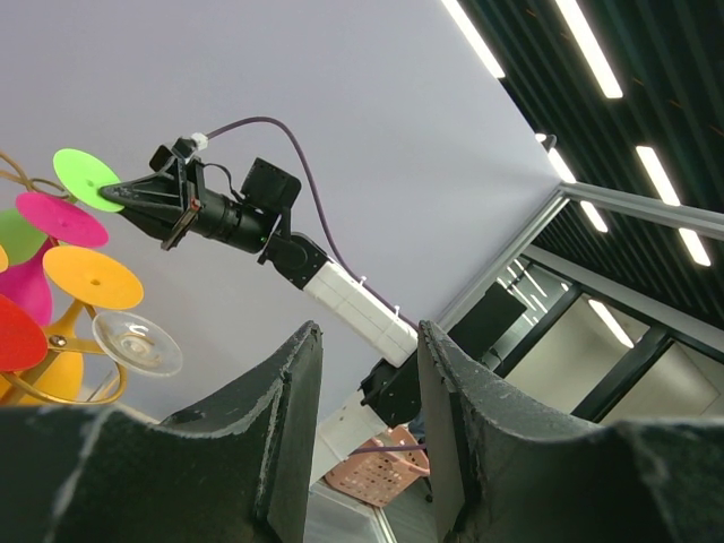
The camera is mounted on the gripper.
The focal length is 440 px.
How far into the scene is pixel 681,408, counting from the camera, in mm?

It's about 3800 millimetres away.

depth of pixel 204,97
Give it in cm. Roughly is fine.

Close to 72 centimetres.

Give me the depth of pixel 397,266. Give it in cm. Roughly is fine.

That's 95 centimetres.

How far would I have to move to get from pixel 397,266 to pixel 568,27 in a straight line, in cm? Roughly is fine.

205 centimetres or so.

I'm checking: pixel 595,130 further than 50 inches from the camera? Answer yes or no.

Yes

